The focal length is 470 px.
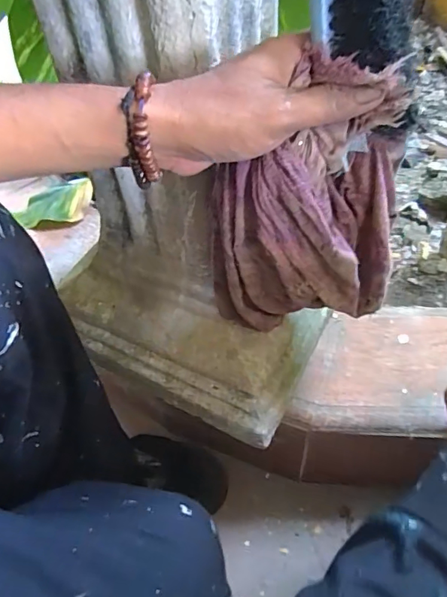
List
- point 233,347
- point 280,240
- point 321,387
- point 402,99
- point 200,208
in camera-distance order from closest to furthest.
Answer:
point 402,99, point 280,240, point 200,208, point 233,347, point 321,387

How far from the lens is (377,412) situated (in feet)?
1.670

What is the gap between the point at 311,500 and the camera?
646mm

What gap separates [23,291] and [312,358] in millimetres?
336

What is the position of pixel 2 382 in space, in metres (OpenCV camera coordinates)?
(-0.158, 0.059, 0.341)

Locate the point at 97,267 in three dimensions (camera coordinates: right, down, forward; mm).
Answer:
(-142, -35, 529)

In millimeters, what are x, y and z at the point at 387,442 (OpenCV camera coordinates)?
(220, 191, 645)

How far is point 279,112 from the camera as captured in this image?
10.01 inches

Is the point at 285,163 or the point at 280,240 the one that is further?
the point at 280,240

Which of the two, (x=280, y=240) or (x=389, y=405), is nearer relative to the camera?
(x=280, y=240)

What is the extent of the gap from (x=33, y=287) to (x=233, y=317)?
7.67 inches

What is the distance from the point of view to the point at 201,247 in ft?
1.422

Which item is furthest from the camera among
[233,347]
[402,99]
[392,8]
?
[233,347]

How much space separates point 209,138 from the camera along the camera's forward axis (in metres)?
0.259

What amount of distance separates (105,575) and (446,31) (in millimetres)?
1358

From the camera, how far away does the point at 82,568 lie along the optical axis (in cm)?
35.1

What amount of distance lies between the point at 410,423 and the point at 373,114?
0.350 m

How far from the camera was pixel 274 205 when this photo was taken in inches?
11.89

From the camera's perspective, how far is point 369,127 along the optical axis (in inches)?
10.96

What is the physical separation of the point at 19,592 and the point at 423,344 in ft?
1.496

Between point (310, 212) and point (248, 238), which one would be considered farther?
point (248, 238)

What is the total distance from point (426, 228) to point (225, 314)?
44.5 cm

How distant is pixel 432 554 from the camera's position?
0.264m
